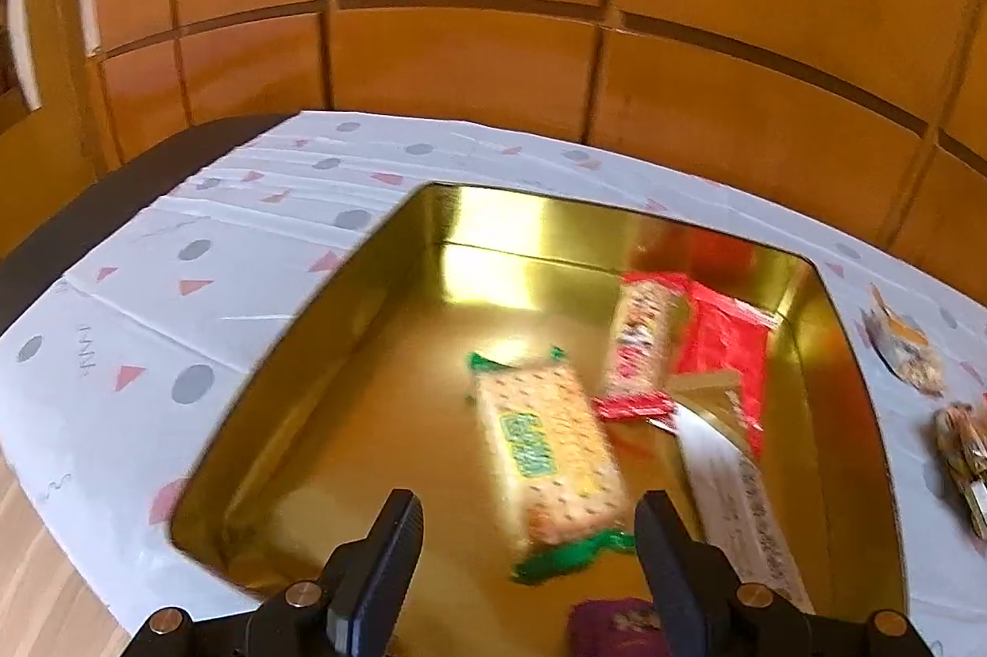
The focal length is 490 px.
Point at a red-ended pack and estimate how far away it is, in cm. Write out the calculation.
Pixel: (642, 340)
Opposite edges: (608, 346), (673, 355)
Apparent size = √((673 − 608)² + (355 − 346)²) = 66 px
Physical size ≈ 3.5 cm
Depth = focal length × physical size / apparent size = 490 × 3.5 / 66 = 26.0 cm
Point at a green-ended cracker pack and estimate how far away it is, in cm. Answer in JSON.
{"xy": [547, 443], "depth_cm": 20.9}
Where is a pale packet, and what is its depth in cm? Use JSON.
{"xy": [904, 347], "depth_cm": 26.9}
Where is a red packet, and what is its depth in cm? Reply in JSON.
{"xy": [730, 340], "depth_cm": 27.1}
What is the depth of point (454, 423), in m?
0.238
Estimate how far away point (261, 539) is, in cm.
18.0
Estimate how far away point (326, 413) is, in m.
0.234
